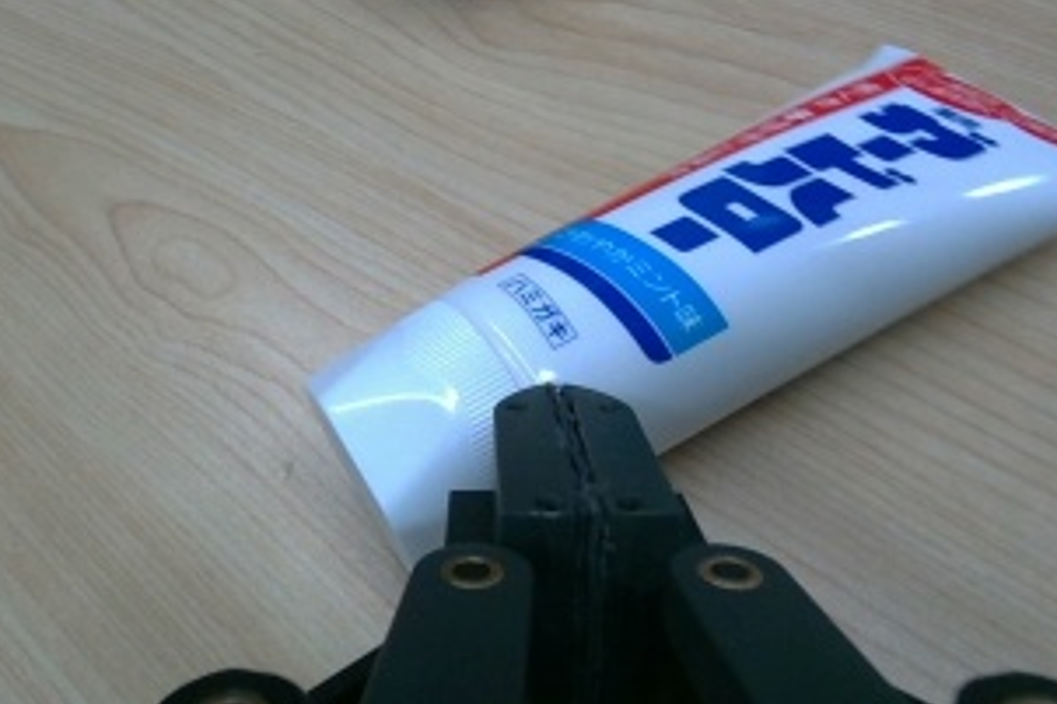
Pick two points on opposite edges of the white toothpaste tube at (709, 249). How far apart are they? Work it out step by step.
Real size ~ 4.3 cm
Edge pixels: (668, 173), (781, 382)
Size in the image = sqrt((781 - 668)**2 + (382 - 173)**2) = 238 px
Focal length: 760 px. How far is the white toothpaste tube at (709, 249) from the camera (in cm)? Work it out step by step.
Distance from the camera = focal length * real size / size in the image = 760 * 4.3 / 238 = 13.7 cm
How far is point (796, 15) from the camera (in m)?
0.19
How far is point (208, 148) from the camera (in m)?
0.19
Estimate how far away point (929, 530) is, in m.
0.13
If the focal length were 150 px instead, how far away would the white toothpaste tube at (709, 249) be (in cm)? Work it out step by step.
Distance from the camera = focal length * real size / size in the image = 150 * 4.3 / 238 = 2.7 cm
